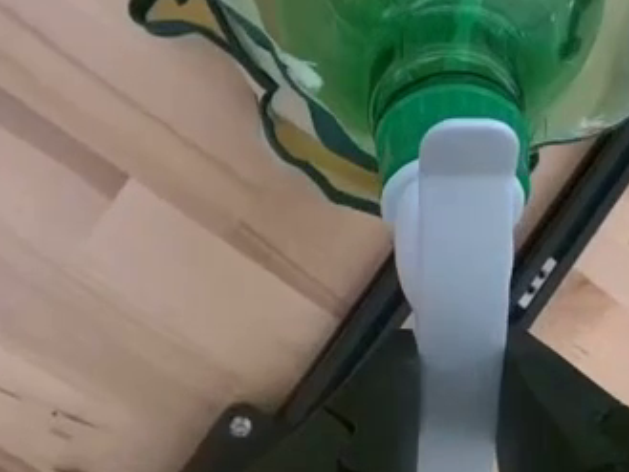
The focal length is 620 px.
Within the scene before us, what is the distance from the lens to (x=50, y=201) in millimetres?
281

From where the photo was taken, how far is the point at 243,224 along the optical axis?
289 millimetres

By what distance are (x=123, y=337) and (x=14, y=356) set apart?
1.78 inches

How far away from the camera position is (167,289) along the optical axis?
28.8 cm

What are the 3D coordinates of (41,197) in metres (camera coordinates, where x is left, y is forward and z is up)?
(0.115, 0.280, 0.016)

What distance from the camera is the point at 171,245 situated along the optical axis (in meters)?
0.287

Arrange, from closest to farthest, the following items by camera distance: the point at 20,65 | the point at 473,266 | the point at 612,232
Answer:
the point at 473,266, the point at 20,65, the point at 612,232

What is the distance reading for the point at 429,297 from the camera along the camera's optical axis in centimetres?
9.3

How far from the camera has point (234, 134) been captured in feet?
0.940

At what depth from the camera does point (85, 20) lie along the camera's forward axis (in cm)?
27.7

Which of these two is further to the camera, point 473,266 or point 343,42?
point 343,42

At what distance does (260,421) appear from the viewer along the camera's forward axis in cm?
28.7

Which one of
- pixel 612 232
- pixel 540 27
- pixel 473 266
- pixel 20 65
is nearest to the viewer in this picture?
pixel 473 266

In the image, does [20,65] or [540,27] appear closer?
[540,27]

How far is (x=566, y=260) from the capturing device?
0.297 metres

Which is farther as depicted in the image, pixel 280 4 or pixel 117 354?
pixel 117 354

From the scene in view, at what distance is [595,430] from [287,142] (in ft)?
0.761

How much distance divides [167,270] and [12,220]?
6.6 centimetres

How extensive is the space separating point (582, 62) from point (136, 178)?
0.651 ft

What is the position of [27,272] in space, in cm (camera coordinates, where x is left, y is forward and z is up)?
(12.1, 28.2, -1.6)

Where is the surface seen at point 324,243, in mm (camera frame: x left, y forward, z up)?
(-6, 293, -4)

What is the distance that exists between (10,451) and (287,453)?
0.268 metres

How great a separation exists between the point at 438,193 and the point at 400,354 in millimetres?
24
